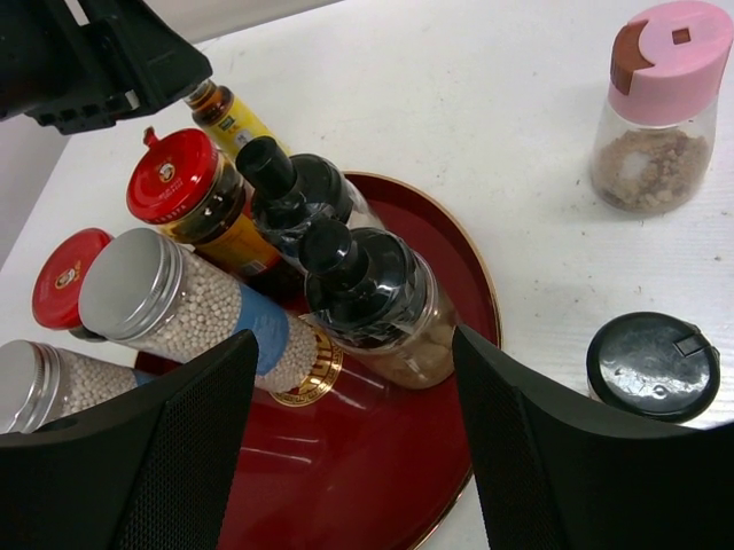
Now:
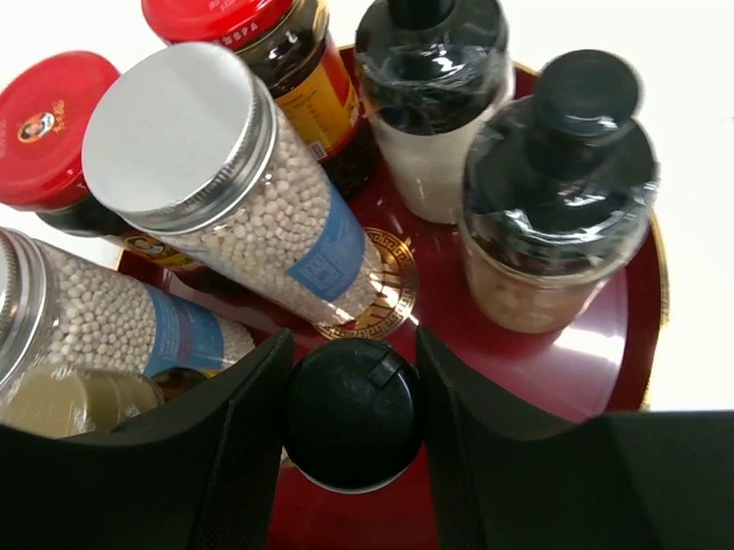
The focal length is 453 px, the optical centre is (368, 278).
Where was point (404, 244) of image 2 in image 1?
hidden
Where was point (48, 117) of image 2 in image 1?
[72, 271]
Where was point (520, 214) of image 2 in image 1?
[327, 313]
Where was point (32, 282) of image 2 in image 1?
[51, 375]
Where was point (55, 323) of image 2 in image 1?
[65, 399]
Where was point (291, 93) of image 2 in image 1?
[225, 234]
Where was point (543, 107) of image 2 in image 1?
[304, 254]
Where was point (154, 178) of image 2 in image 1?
[111, 310]
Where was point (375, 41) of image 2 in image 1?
[257, 205]
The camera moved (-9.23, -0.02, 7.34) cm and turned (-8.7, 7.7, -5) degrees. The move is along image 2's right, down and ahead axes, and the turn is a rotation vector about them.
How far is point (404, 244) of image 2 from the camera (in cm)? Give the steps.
Same point in image 1: hidden, so can't triangulate
Depth by eye ≈ 26.0 cm
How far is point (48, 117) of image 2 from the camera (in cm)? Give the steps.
Same point in image 1: (72, 271)
Lens distortion: small
Without the rotation = (72, 271) rotated by (8.7, -7.7, 5) degrees = (-26, 165)
Disparity in x = -26 - 48 = -74 px
Pixels from centre = -26 - 368 = -394 px
Depth = (focal length * move right - pixels from centre * move ahead) / disparity = (453 * (-9.23) - (-394) * 7.34) / (-74) = (-4181.19 - (-2891.96)) / (-74) = -1289.23 / (-74) = 17.4 cm
